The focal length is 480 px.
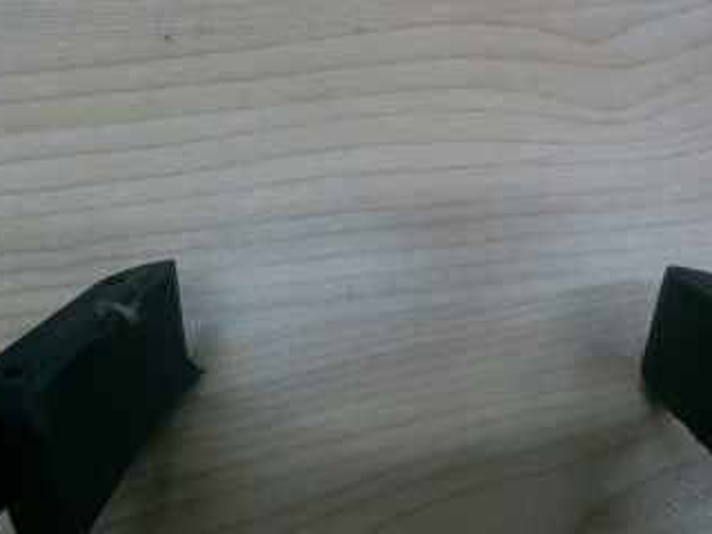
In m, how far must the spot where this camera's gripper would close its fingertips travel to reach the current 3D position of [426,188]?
0.027

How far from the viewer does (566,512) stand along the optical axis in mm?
86

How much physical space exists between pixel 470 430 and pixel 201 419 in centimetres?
5.2

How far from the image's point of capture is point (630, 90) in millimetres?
127

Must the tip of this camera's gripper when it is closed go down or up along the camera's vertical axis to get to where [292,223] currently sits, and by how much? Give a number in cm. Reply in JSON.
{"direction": "up", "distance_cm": 1.8}

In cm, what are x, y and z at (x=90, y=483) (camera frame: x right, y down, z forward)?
(-3.4, 2.8, 6.2)

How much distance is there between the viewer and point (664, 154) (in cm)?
11.8

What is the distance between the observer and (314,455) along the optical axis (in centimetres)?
9.2

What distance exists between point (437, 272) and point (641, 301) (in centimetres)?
4.5

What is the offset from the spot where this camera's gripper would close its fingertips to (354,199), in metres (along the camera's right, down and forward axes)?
(-0.013, -0.024, 0.002)

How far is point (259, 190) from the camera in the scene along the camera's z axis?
4.59 inches

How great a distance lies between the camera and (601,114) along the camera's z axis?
0.124m

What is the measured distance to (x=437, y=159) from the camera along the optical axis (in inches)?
4.70

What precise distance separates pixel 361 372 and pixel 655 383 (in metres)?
0.057

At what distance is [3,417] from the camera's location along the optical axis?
0.055 meters

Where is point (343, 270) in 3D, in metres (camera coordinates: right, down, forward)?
(-0.003, 0.001, 0.108)

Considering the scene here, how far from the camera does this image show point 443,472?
0.090 meters

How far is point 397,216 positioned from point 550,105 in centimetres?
5.4

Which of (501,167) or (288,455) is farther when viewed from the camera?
(501,167)

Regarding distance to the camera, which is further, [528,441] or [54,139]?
[54,139]

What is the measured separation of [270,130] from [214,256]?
0.122 feet

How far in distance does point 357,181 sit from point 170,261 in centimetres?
5.1

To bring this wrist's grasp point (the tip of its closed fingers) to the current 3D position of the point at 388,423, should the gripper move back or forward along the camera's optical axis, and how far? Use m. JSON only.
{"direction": "back", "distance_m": 0.019}

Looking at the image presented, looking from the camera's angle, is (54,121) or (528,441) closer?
(528,441)

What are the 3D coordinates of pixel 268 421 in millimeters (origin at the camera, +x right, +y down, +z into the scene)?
(-17, 30, 95)
